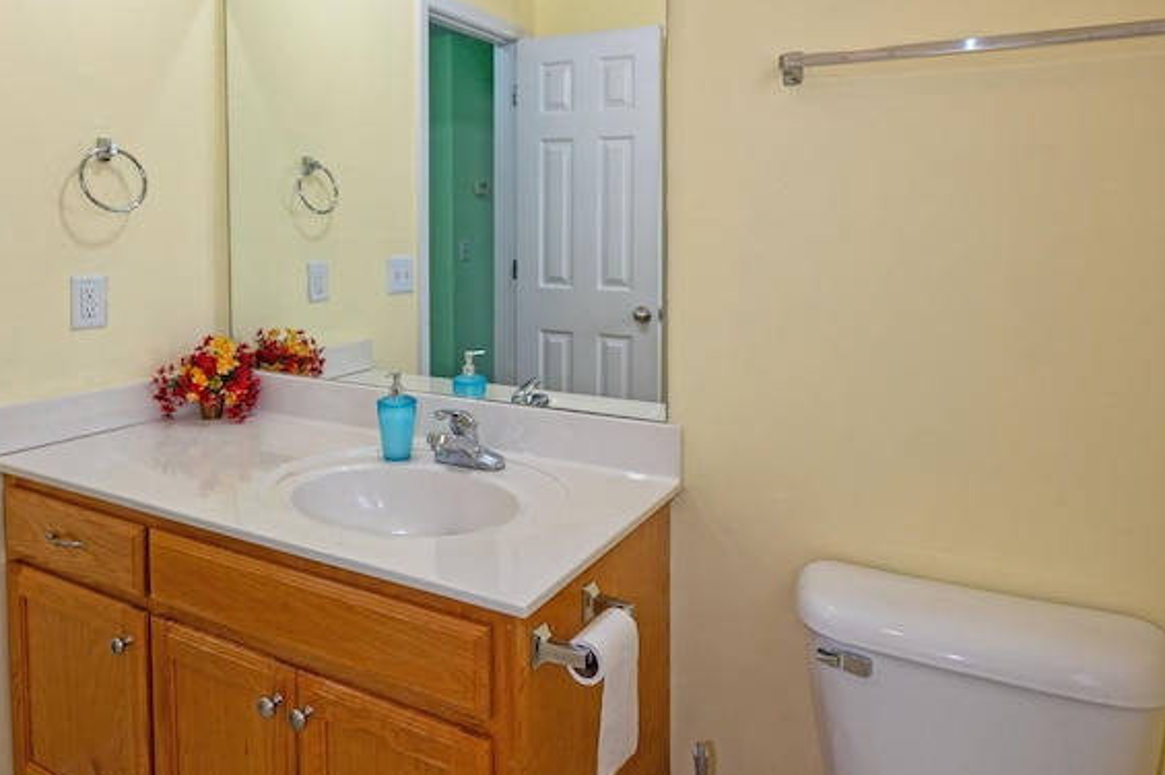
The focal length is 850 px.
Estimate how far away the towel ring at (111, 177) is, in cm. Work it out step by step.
Edges: (80, 158), (144, 202)
Physical size ≈ 17.1 cm
Apparent size = √((144 - 80)² + (202 - 158)²) = 78 px
Distance = focal length · physical size / apparent size = 850 · 17.1 / 78 = 186.3 cm
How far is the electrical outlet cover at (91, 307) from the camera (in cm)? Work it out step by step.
Edges: (89, 275), (89, 330)
Physical size ≈ 12.1 cm
Apparent size = 330 - 275 = 55 px
Distance = focal length · physical size / apparent size = 850 · 12.1 / 55 = 187.0 cm
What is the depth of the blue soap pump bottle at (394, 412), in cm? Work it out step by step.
Edges: (396, 373), (396, 463)
Physical size ≈ 17.9 cm
Apparent size = 463 - 373 = 90 px
Distance = focal length · physical size / apparent size = 850 · 17.9 / 90 = 169.1 cm
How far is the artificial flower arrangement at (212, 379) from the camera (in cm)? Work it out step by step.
Edges: (151, 380), (261, 380)
Physical size ≈ 25.7 cm
Apparent size = 261 - 151 = 110 px
Distance = focal length · physical size / apparent size = 850 · 25.7 / 110 = 198.6 cm
